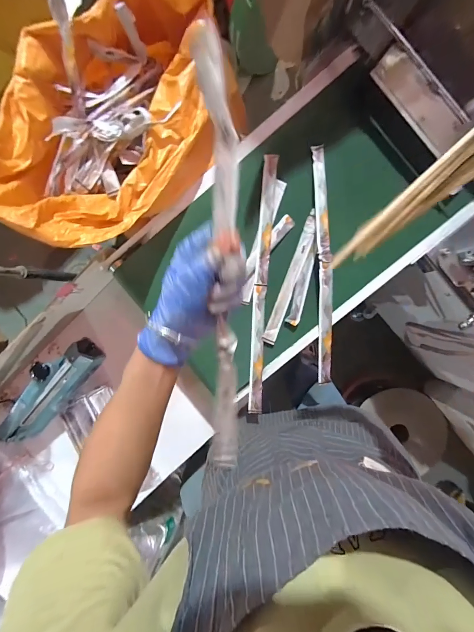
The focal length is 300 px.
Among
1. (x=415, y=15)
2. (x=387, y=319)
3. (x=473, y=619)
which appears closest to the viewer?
(x=473, y=619)

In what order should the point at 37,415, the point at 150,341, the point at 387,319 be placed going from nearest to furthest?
the point at 150,341 < the point at 37,415 < the point at 387,319

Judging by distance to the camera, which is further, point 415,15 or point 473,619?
point 415,15

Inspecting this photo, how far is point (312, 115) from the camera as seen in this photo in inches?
24.34

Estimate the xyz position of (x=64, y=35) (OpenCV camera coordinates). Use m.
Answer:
(-0.295, -0.479, 0.510)

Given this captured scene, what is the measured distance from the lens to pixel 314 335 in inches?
25.52

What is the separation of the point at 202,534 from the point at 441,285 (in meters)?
0.681

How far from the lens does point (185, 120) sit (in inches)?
22.95

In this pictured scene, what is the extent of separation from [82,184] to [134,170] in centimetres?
10.0

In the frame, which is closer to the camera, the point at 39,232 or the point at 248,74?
the point at 39,232

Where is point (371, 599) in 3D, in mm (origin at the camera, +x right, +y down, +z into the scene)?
(83, 176, 185)

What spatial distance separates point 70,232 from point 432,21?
776 millimetres

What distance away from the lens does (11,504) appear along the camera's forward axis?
779 millimetres

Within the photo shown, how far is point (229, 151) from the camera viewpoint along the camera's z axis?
0.758 ft

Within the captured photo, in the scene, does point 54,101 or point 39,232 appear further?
point 54,101

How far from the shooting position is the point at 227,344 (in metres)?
0.313

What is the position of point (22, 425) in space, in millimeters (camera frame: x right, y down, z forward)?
(-544, 279, 759)

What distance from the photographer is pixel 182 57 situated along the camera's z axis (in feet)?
1.856

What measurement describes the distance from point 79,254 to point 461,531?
4.684 ft

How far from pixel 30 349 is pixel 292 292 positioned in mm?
672

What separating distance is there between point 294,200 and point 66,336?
68.8 centimetres

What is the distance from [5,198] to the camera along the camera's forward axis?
46.9 centimetres

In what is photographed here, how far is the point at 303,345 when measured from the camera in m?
0.655
